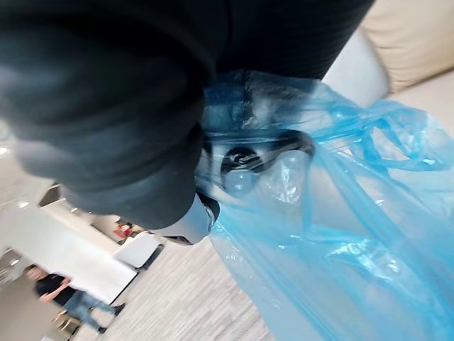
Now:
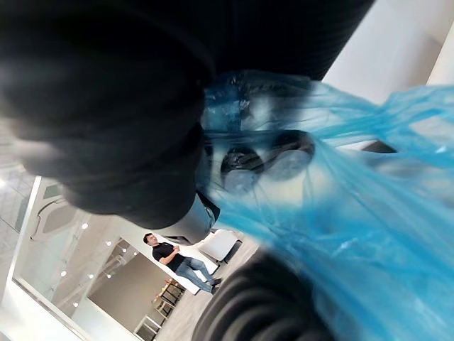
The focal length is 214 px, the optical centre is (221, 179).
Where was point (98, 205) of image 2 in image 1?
on the gripper
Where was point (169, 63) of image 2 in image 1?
on the gripper
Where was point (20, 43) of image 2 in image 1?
on the gripper
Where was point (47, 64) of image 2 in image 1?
on the gripper
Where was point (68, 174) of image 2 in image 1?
on the gripper
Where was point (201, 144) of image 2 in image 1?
on the gripper
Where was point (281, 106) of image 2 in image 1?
on the gripper
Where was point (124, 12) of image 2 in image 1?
on the gripper
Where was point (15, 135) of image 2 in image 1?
on the gripper
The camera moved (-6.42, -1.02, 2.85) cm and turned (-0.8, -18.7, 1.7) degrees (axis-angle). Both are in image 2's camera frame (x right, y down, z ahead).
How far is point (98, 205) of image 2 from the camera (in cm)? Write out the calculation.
Match in image 1: it moves with the camera, so can't triangulate
Depth by eye ≈ 6.1 cm
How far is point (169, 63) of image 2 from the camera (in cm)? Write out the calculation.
Match in image 1: it moves with the camera, so can't triangulate
Depth by eye ≈ 4.6 cm
